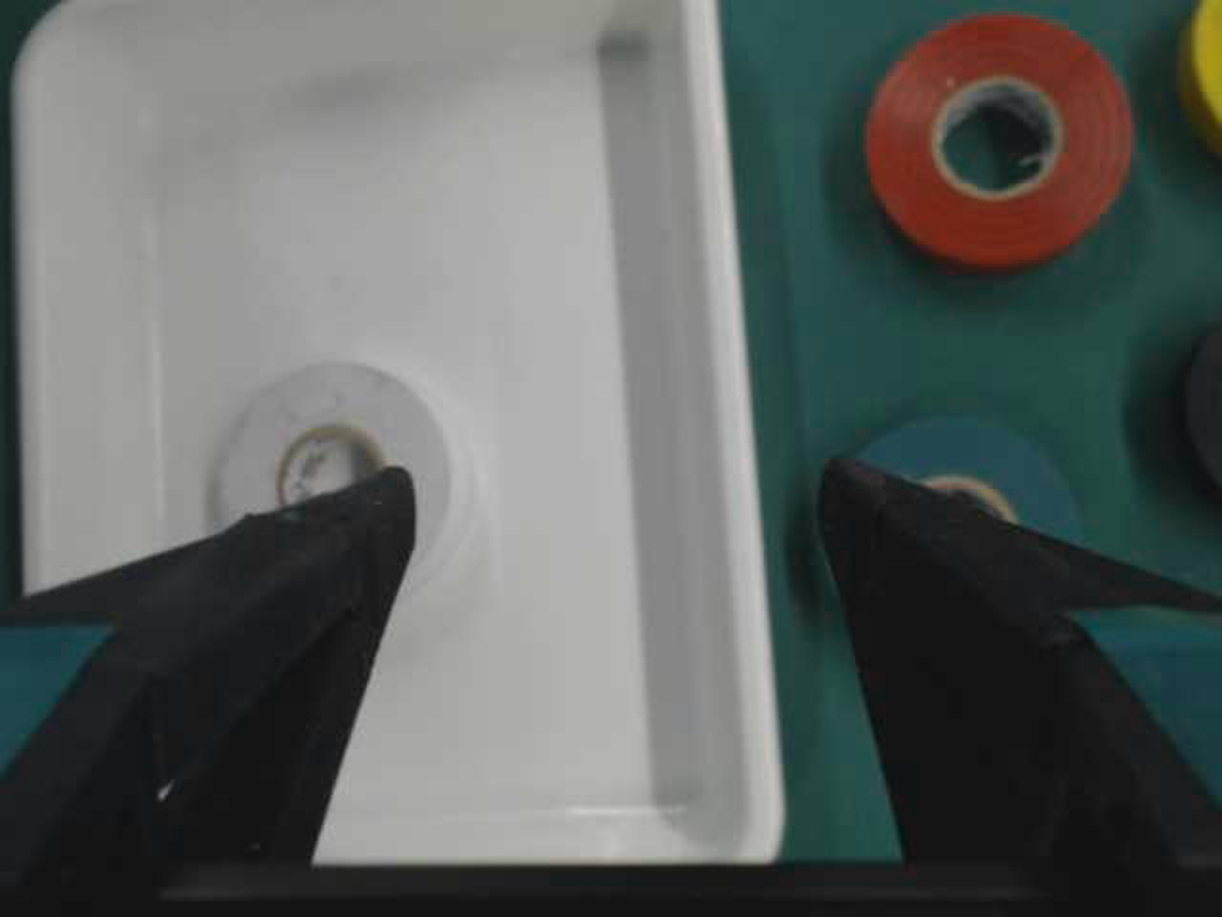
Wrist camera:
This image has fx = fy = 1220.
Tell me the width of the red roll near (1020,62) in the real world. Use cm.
Best guess: 7.4cm.
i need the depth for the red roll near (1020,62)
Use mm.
About 349mm from the camera.
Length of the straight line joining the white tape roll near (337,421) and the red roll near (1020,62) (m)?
Just about 0.227m.
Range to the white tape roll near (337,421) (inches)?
The white tape roll near (337,421) sits about 14.6in away.
